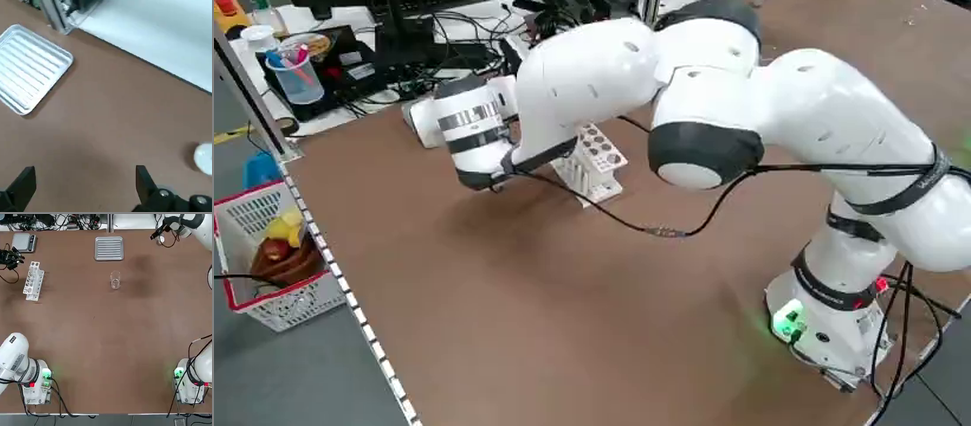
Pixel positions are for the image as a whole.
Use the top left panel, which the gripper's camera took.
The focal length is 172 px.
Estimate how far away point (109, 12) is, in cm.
49.1
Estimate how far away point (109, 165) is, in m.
0.337
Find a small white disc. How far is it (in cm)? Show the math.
Position in the image: (211, 158)
Edges: (211, 142), (211, 175)
Apparent span = 175 - 142 = 33 px
Real span ≈ 5.2 cm
Depth = focal length × real span / apparent span = 172 × 5.2 / 33 = 27.1 cm
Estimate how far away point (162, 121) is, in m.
0.351
